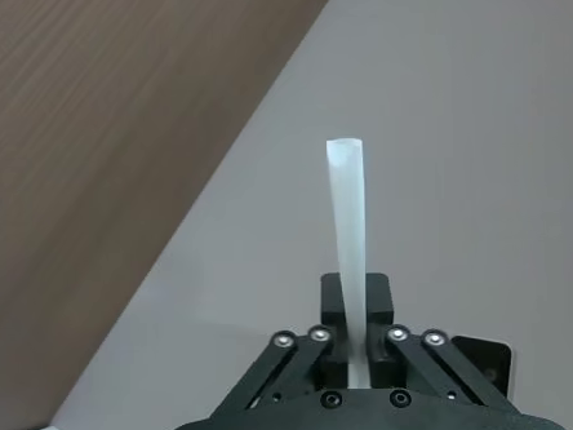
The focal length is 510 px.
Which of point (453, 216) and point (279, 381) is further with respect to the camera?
point (453, 216)

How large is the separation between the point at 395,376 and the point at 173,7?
1.462ft

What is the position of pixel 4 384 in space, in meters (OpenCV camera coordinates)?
(-0.308, 0.184, 0.599)

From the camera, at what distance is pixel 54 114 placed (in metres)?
0.432

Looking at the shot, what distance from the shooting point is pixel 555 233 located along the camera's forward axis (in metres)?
0.657

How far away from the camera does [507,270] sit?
2.187 ft

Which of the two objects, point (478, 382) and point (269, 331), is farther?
point (269, 331)

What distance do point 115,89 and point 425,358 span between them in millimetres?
421

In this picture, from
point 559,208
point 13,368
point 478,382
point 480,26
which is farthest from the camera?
point 480,26

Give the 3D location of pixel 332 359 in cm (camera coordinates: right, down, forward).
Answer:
(1.4, 4.4, 15.7)

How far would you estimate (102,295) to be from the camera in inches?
27.58

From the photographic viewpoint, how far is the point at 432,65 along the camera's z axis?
0.769 m

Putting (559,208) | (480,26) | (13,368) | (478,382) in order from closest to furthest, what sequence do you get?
1. (478,382)
2. (13,368)
3. (559,208)
4. (480,26)

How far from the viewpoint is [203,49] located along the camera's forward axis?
0.587 metres

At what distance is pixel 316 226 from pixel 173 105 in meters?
0.292

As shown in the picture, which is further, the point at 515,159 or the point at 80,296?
the point at 515,159

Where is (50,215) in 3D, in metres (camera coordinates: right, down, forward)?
(-0.223, -0.001, 0.505)

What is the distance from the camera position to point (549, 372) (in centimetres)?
62.0

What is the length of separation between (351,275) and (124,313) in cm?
69.8

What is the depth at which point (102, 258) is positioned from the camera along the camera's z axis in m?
0.645

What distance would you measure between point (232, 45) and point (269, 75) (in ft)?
0.537

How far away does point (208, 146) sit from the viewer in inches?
29.33

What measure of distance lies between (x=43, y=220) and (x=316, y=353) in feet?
1.368
